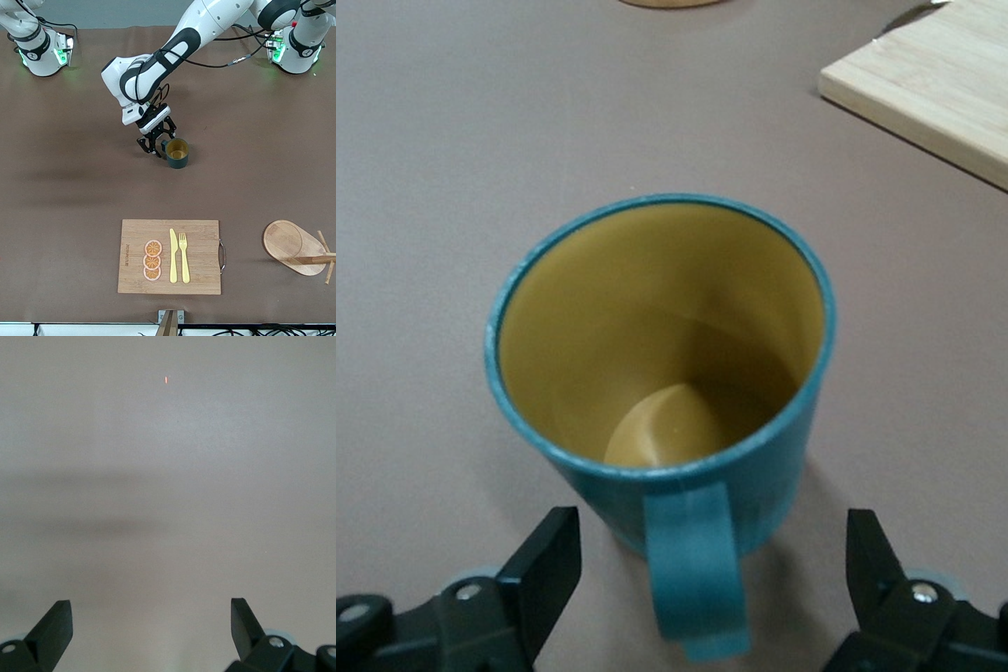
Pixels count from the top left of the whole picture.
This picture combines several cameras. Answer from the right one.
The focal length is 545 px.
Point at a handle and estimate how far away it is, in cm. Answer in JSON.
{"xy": [697, 586], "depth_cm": 10.4}
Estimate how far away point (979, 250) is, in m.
0.272
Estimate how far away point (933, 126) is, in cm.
31.1
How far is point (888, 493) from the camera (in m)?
0.200
